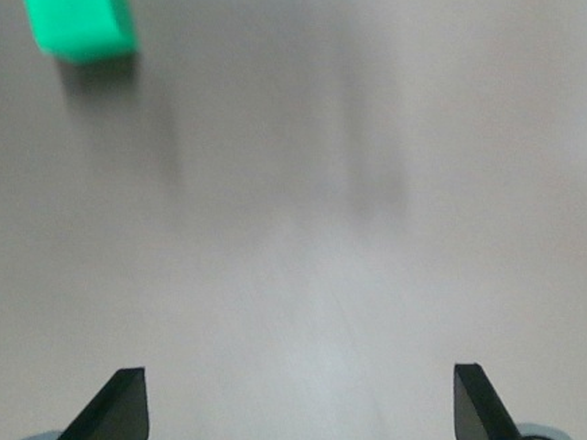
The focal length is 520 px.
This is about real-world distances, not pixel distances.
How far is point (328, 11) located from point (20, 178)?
0.579 ft

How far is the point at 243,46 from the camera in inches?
10.35

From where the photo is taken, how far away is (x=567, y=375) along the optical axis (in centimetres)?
29.0

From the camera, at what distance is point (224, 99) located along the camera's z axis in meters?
0.266

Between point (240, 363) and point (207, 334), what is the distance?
2.4 cm

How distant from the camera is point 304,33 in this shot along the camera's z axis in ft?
0.861

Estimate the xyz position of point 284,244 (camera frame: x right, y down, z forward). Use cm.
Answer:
(-0.4, 1.3, 27.7)

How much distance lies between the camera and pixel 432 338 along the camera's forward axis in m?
0.286

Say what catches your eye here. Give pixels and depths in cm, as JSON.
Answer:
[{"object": "green cube", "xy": [73, 7], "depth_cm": 22.3}]

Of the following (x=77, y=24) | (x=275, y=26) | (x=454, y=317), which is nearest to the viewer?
(x=77, y=24)

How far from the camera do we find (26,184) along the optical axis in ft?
0.888

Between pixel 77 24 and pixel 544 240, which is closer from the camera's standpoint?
pixel 77 24

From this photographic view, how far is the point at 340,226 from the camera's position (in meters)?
0.276

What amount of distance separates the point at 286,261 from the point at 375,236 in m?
0.049

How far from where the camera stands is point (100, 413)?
13.0 centimetres

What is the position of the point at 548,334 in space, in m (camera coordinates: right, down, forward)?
(0.143, 0.064, 0.286)

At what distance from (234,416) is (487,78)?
0.741 ft
